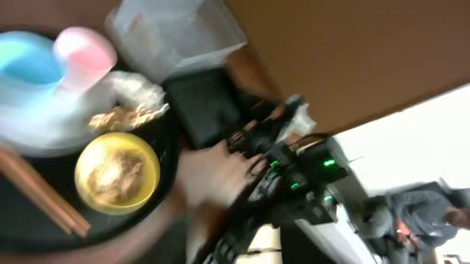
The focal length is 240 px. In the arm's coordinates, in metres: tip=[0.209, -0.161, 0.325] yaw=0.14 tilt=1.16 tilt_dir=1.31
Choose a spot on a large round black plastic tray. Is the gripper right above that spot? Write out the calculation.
Large round black plastic tray: pixel (30, 233)
Going straight down, the gripper lands at: (57, 255)
Gap right in the picture ≈ -0.037 m
Gap up in the picture ≈ 0.023 m
Picture right, in the arm's axes = (cos(yaw), sin(yaw)) = (cos(0.14), sin(0.14)) = (0.990, 0.140)
Picture up, in the arm's axes = (-sin(yaw), cos(yaw)) = (-0.140, 0.990)
Move = gap right * picture right + gap up * picture up = -0.037 * (0.990, 0.140) + 0.023 * (-0.140, 0.990) = (-0.040, 0.018) m
Goal = tip + move = (0.209, -0.161) + (-0.040, 0.018) = (0.169, -0.143) m
Distance to move = sqrt((-0.040)^2 + 0.018^2) = 0.044 m
Lined up (within 0.02 m)? 0.044 >= 0.02, so no
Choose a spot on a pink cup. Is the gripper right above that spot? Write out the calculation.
Pink cup: pixel (84, 48)
Going straight down, the gripper lands at: (57, 255)
Gap right in the picture ≈ -0.074 m (measured parallel to the ground, though from here the point appears right of the landing spot)
Gap up in the picture ≈ 0.276 m
Picture right, in the arm's axes = (cos(yaw), sin(yaw)) = (cos(0.14), sin(0.14)) = (0.990, 0.140)
Picture up, in the arm's axes = (-sin(yaw), cos(yaw)) = (-0.140, 0.990)
Move = gap right * picture right + gap up * picture up = -0.074 * (0.990, 0.140) + 0.276 * (-0.140, 0.990) = (-0.112, 0.263) m
Goal = tip + move = (0.209, -0.161) + (-0.112, 0.263) = (0.097, 0.102) m
Distance to move = sqrt((-0.112)^2 + 0.263^2) = 0.286 m
Lined up (within 0.02 m)? 0.286 >= 0.02, so no
